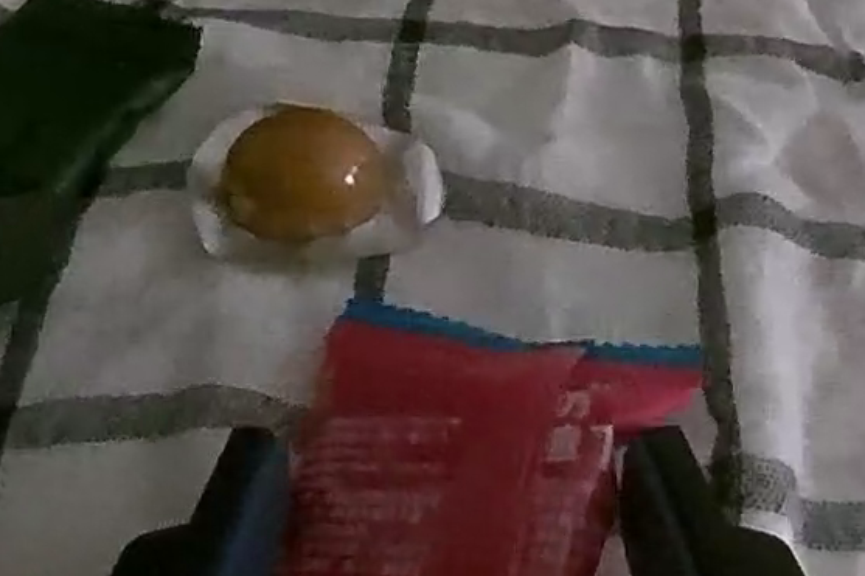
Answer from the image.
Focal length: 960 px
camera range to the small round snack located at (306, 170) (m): 0.160
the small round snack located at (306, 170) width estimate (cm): 2.9
